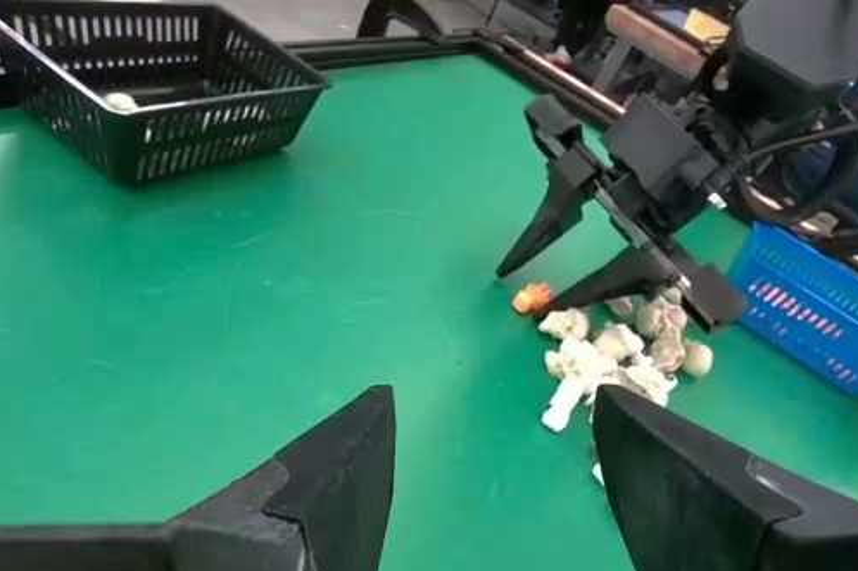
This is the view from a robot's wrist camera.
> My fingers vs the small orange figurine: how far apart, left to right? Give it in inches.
Right: 1.8 inches.
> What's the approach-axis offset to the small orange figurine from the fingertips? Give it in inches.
9.2 inches.
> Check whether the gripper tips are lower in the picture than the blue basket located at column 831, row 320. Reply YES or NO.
YES.
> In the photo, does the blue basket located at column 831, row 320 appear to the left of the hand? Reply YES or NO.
NO.
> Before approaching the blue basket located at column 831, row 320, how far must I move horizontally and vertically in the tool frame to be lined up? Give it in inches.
Right: 11.4 inches, down: 3.9 inches.
